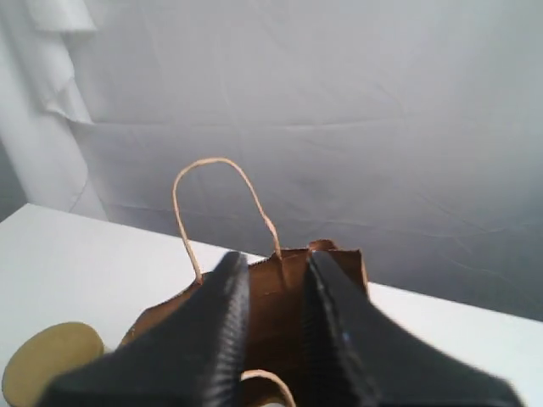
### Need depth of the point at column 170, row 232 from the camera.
123.7 centimetres

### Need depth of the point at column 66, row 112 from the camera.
100.0 centimetres

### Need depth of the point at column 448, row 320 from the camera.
60.6 centimetres

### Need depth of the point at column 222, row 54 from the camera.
81.7 centimetres

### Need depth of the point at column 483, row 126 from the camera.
73.0 centimetres

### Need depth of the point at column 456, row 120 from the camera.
74.1 centimetres

